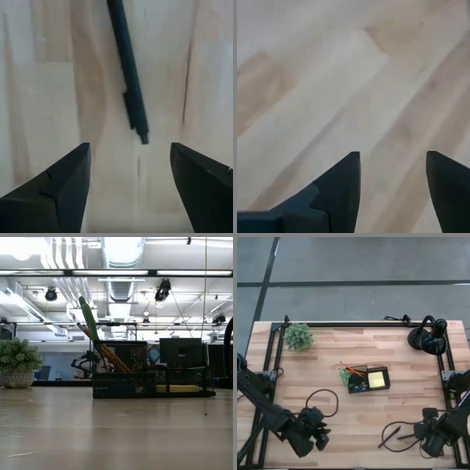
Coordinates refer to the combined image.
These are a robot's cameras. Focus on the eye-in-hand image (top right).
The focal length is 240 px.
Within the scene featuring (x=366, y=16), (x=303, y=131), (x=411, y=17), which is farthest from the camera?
(x=411, y=17)

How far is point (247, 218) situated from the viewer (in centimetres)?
3.6

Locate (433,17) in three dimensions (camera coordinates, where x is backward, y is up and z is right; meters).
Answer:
(-0.295, 0.123, 0.100)

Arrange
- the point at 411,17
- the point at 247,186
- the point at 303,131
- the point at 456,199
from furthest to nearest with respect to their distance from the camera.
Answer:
the point at 411,17 → the point at 303,131 → the point at 247,186 → the point at 456,199

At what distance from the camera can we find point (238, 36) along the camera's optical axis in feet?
0.703

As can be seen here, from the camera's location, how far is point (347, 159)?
0.315 feet

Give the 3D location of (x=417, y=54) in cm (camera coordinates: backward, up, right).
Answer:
(-27.3, 7.1, 7.3)

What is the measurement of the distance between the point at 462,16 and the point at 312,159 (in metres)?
0.270

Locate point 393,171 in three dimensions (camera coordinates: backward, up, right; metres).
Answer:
(-0.230, -0.053, 0.039)

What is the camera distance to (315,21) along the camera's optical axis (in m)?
0.241

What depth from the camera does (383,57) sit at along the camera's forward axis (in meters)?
0.257

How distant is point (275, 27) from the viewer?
227mm

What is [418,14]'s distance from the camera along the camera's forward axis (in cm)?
28.7

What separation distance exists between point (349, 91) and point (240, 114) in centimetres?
9.6

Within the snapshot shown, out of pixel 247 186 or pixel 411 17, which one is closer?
pixel 247 186

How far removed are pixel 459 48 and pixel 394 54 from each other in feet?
0.315

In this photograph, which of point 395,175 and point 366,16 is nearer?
point 395,175

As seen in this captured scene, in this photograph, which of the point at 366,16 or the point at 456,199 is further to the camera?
the point at 366,16

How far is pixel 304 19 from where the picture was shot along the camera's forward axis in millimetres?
238

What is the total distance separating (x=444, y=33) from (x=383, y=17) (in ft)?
0.273

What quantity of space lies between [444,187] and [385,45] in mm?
207

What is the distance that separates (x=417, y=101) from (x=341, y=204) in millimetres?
207

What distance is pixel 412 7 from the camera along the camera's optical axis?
287mm
